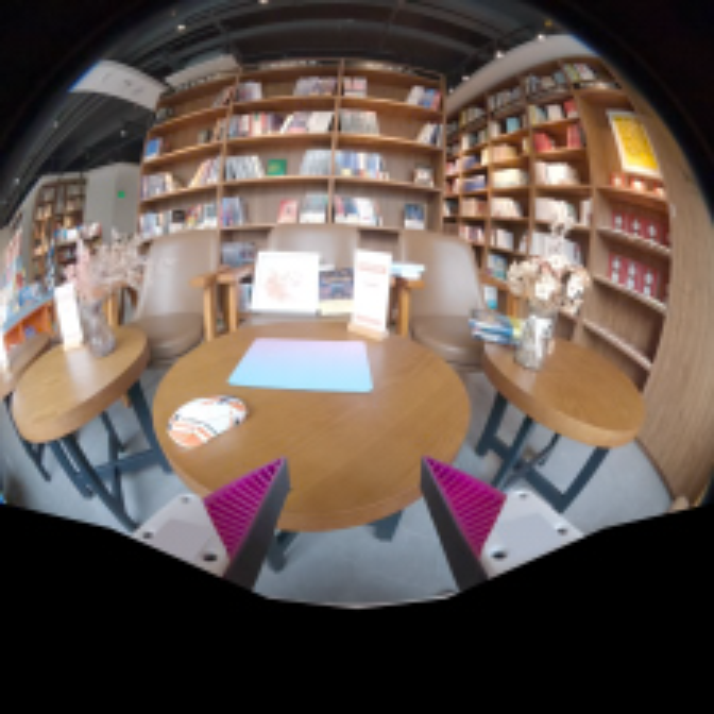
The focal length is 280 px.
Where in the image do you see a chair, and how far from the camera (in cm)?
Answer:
(435, 294), 129 centimetres
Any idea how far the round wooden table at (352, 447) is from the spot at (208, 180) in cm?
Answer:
I get 223 centimetres.
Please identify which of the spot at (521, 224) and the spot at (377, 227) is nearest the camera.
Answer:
That's the spot at (377, 227).
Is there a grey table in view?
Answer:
No.
